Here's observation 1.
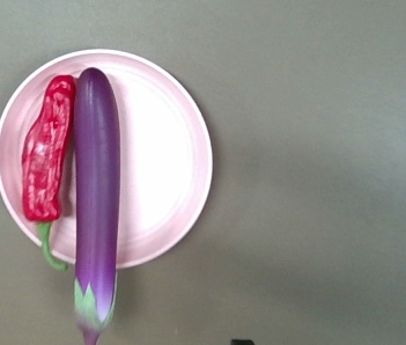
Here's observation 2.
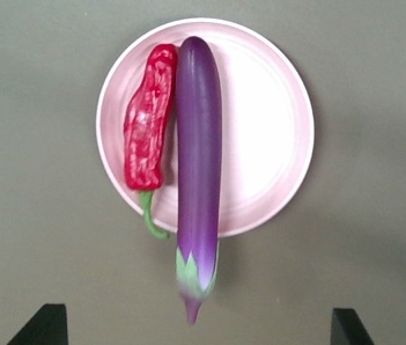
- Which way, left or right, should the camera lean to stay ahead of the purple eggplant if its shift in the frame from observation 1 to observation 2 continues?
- right
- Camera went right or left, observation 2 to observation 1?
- right
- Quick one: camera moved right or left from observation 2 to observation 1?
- right
